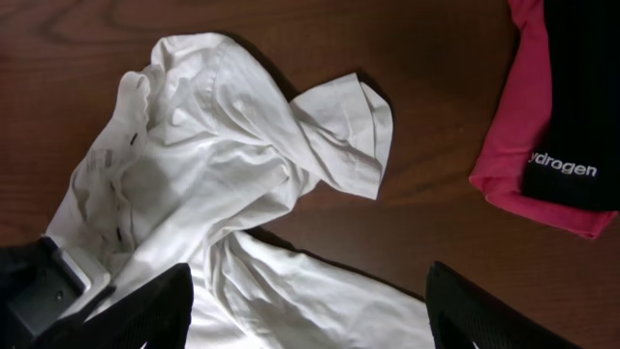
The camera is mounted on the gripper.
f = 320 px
The cloth @ (209, 153) lies roughly 254 mm from the fingertips.
